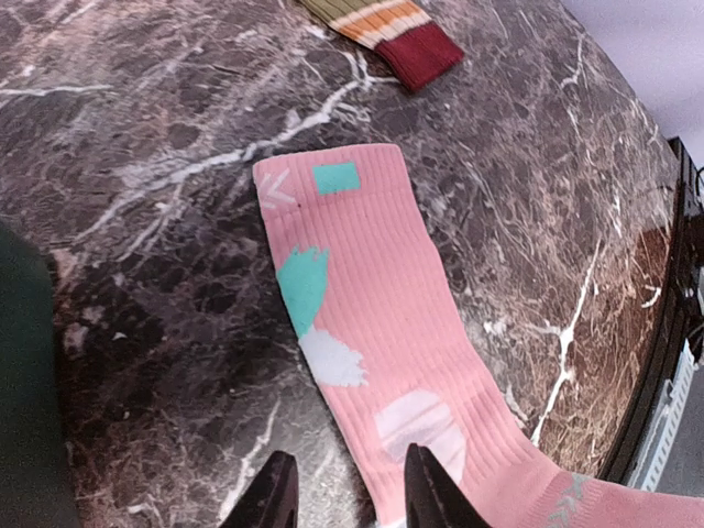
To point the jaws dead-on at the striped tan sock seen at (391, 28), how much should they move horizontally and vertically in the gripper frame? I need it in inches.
Right: 1.2 in, up: 5.8 in.
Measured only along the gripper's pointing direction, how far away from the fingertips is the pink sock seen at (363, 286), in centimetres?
10.1 cm.
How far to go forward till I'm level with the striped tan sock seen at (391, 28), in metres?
0.211 m.
